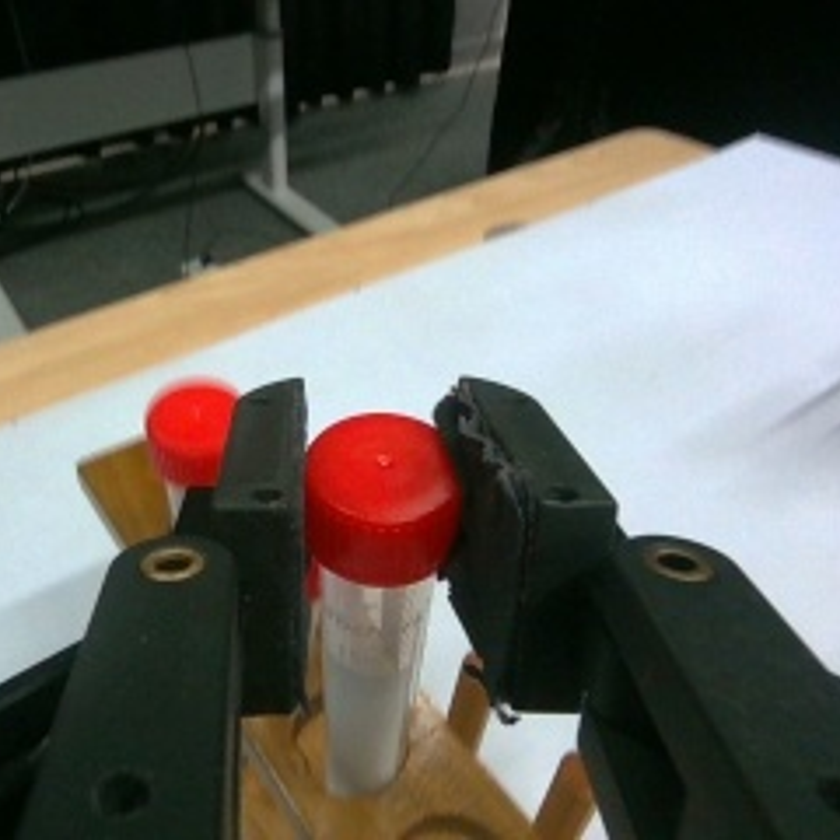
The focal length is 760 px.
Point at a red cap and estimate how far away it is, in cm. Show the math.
Position in the image: (383, 498)
Edge pixels: (383, 414), (383, 586)
Span in pixels = 586 - 414 = 172 px
Actual span ~ 2.0 cm
Distance = focal length * actual span / span in pixels = 760 * 2.0 / 172 = 8.8 cm
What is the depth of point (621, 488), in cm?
31.6
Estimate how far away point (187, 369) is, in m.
0.383
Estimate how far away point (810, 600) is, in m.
0.273
